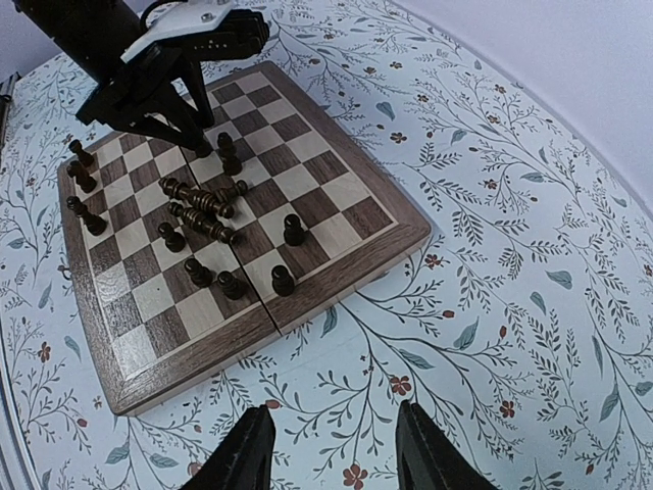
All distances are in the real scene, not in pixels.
Find the distance between the point at [470, 430] and the point at [186, 233]. Reply in plain English. -> The distance separating the point at [470, 430] and the point at [186, 233] is roughly 0.270m.
The point at [109, 270] closer than the point at [343, 458]? Yes or no? -> No.
Camera-to-point at [470, 430] range? Reply in plain English. -> From the look of it, the point at [470, 430] is 0.218m from the camera.
Can you measure the point at [95, 406] to the point at [489, 364]? Reply in plain English. -> The estimated distance from the point at [489, 364] to the point at [95, 406] is 0.321m.
